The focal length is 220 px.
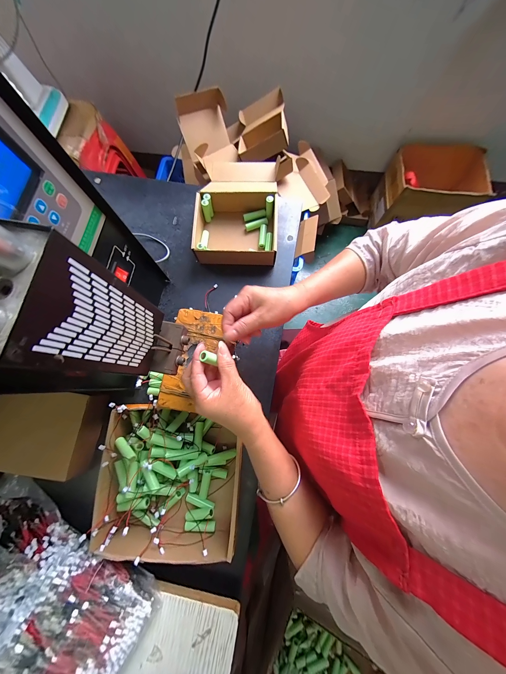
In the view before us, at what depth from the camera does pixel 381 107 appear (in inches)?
29.90

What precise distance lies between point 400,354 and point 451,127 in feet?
4.037

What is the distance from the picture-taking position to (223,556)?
316mm

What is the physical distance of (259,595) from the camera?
46.5cm

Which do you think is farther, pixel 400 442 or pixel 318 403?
pixel 318 403

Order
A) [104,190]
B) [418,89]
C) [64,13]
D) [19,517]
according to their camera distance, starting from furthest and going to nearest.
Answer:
[64,13], [418,89], [104,190], [19,517]

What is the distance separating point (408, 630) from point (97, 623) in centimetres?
36.8

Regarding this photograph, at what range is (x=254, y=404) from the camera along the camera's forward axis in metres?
0.269

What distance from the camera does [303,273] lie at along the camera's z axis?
1.287 metres

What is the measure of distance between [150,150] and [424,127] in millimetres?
1399

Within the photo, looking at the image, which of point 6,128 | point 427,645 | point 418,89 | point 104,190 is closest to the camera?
point 427,645

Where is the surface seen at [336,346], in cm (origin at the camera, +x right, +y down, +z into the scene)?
(10.1, 1.1, 27.1)

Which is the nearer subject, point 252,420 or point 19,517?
point 252,420

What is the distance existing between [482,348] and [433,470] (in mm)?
94

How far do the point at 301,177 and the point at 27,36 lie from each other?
1231 mm

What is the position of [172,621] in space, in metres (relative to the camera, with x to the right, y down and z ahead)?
(-0.116, 0.409, 0.323)

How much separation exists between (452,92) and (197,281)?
1.008 meters

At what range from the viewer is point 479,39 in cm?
54.7

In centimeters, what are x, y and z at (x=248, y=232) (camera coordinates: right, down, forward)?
(-1.1, -23.0, 49.3)

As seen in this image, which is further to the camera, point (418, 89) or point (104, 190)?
point (418, 89)

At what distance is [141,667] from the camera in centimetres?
30.5

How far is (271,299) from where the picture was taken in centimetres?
28.5

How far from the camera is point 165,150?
135.4cm
